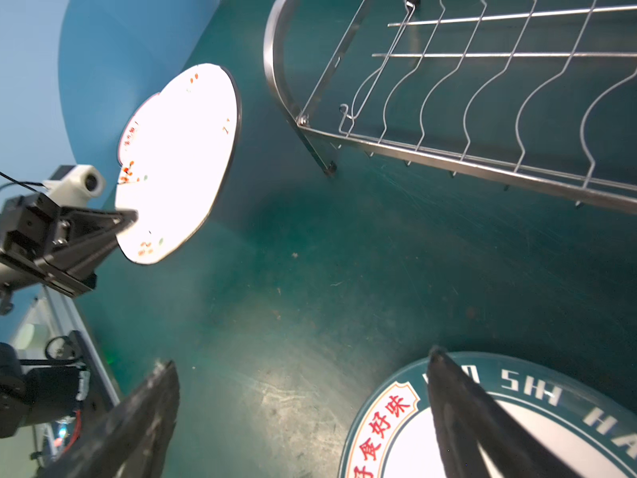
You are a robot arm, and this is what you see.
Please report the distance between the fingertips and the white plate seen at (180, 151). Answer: 10.1 in
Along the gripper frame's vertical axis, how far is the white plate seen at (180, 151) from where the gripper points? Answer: 0.9 in up
